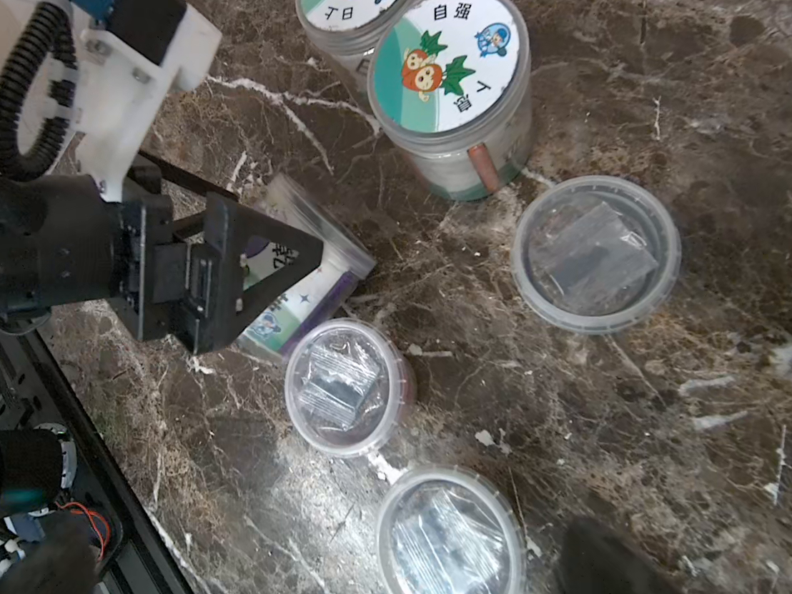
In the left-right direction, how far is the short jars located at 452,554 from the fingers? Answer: Right 5.8 centimetres
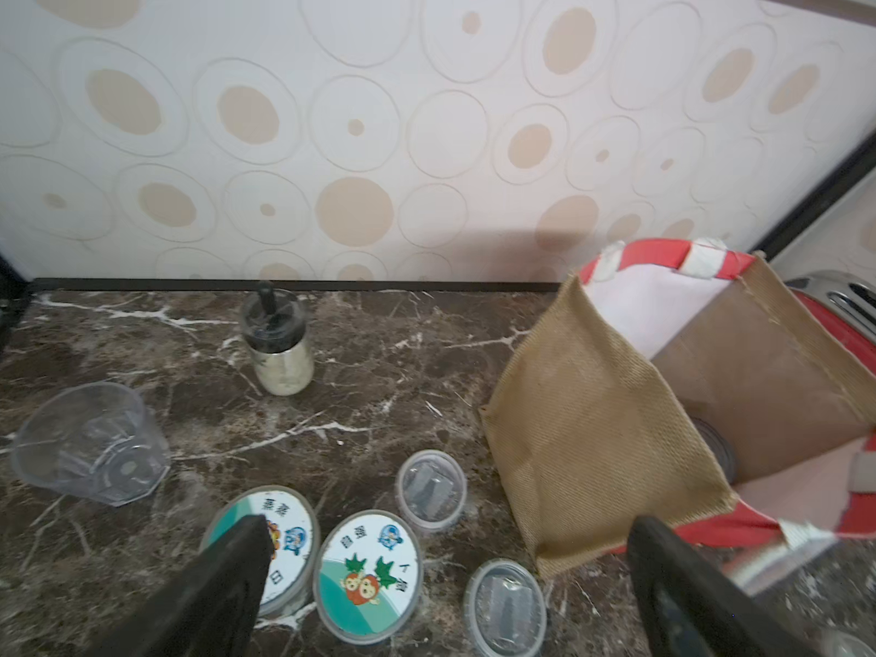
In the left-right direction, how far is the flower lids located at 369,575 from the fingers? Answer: Left 6.1 centimetres
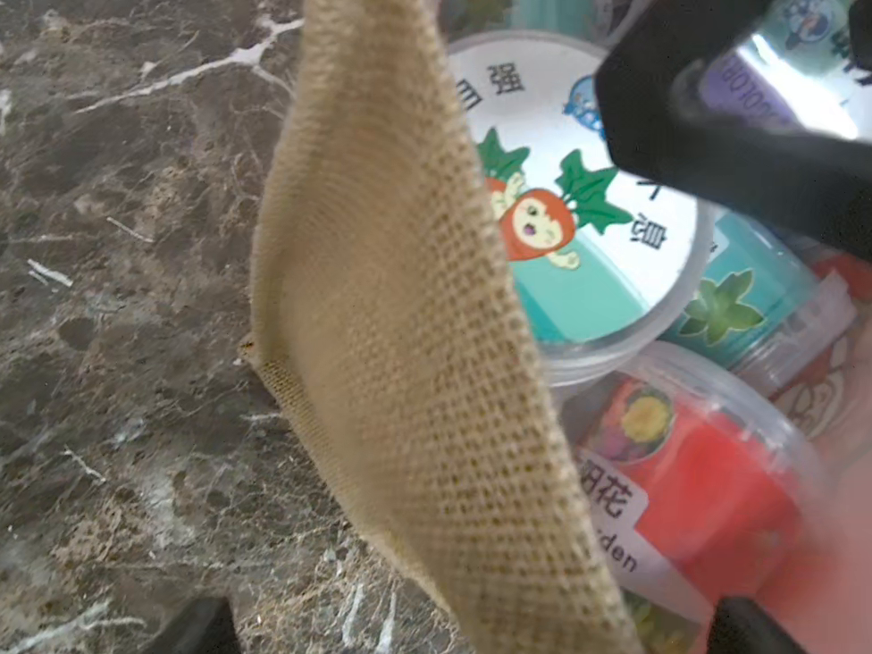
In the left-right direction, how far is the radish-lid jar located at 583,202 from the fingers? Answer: Right 2.6 centimetres
